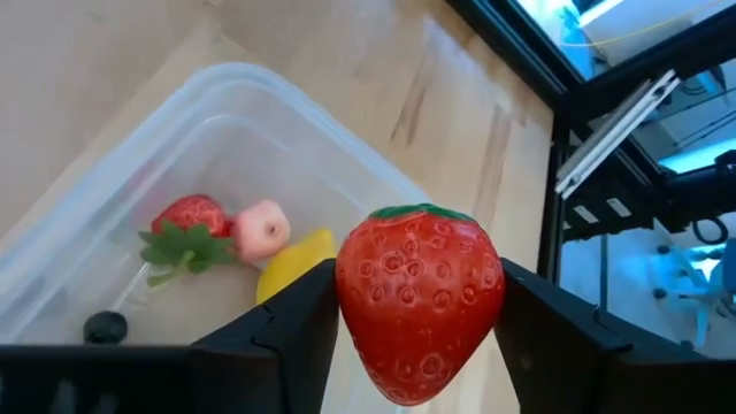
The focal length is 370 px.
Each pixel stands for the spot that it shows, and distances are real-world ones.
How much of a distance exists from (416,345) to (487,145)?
292 millimetres

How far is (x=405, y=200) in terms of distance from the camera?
167 millimetres

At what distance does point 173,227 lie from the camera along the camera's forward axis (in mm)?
165

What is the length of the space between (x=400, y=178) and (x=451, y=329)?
89 mm

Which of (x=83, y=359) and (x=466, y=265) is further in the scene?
(x=466, y=265)

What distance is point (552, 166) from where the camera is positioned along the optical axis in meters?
0.392

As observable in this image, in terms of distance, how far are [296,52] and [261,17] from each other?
31mm

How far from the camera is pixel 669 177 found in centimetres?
47.4

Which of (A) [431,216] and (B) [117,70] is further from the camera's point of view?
(B) [117,70]

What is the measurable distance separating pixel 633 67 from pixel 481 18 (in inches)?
6.06

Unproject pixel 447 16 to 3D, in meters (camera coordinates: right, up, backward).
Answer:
(0.074, 0.188, -0.358)

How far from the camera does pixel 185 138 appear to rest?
0.126 meters

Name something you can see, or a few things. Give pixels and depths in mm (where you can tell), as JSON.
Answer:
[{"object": "pink round fruit", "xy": [262, 225], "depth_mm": 178}, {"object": "red strawberry", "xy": [419, 296], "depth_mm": 79}, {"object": "tub", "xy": [206, 137]}, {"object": "yellow lemon", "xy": [290, 263], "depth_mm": 176}, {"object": "dark berry", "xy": [106, 328], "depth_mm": 145}, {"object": "smaller strawberry", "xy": [191, 216], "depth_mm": 167}]

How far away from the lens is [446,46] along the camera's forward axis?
34.6cm

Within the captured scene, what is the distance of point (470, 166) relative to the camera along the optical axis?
323 mm

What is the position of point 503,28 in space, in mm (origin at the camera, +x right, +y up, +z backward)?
(133, 184, -372)

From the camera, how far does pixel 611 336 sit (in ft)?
0.201

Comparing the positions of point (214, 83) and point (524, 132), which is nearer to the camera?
point (214, 83)
